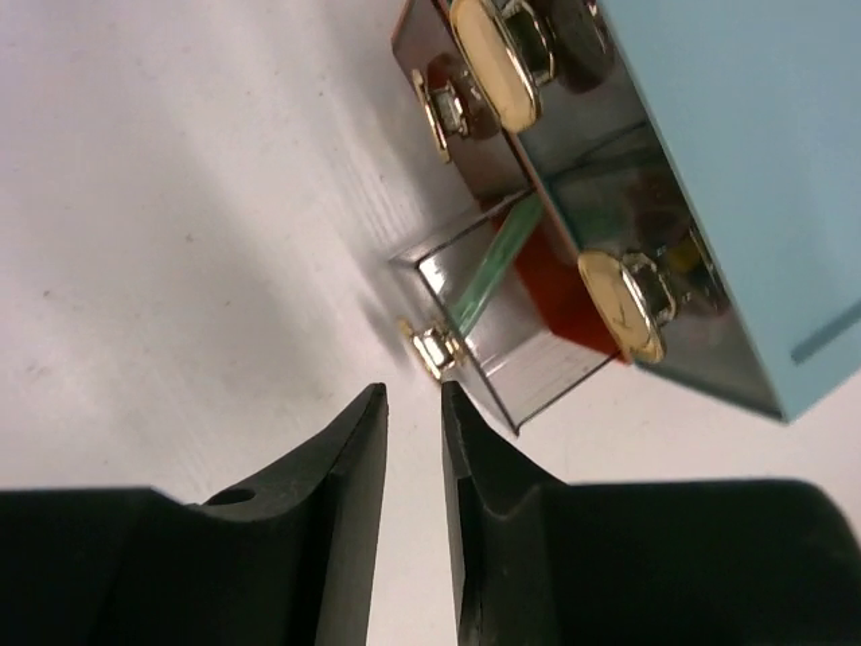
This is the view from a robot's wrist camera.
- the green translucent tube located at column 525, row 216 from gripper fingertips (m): 0.119
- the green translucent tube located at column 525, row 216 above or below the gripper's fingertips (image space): above
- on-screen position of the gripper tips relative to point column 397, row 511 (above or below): above
